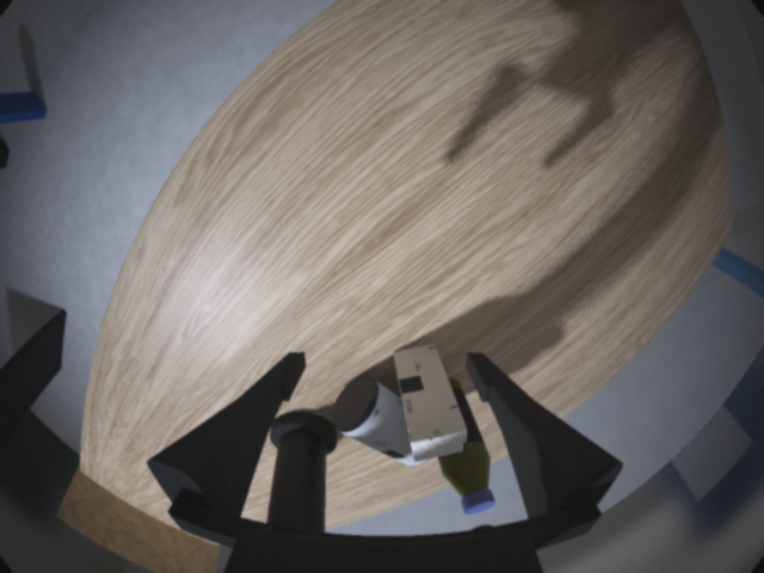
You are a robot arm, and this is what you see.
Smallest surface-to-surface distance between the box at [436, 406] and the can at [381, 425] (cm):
0.9
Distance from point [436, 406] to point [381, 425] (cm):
6.8
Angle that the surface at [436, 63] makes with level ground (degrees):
0
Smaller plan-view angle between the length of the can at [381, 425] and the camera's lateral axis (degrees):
49
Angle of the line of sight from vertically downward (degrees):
27
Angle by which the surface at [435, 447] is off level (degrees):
0
